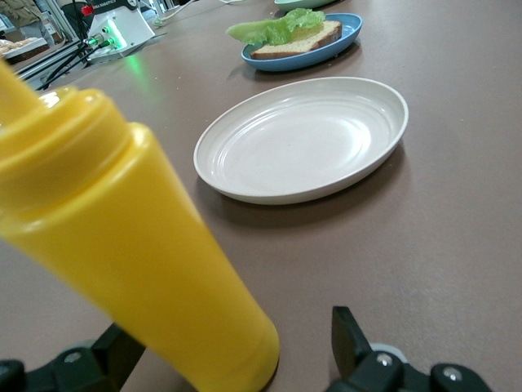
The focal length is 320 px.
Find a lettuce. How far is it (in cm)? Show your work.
Location: (274, 32)
Edges: (238, 39), (324, 17)
Size in pixels = √((324 - 238)² + (39 - 17)²) = 89 px
True size ≈ 14.6 cm
Depth = focal length × true size / size in pixels = 320 × 14.6 / 89 = 52.5 cm
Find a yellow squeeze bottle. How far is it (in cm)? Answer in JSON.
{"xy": [96, 206], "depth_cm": 7.2}
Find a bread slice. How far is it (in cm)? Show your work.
Location: (307, 40)
Edges: (250, 53), (341, 29)
Size in pixels = √((341 - 250)² + (53 - 29)²) = 94 px
True size ≈ 14.8 cm
Depth = focal length × true size / size in pixels = 320 × 14.8 / 94 = 50.4 cm
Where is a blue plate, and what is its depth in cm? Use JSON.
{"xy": [299, 59], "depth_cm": 43.9}
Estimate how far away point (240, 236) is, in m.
0.24
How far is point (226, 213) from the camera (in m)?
0.27
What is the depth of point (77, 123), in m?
0.07
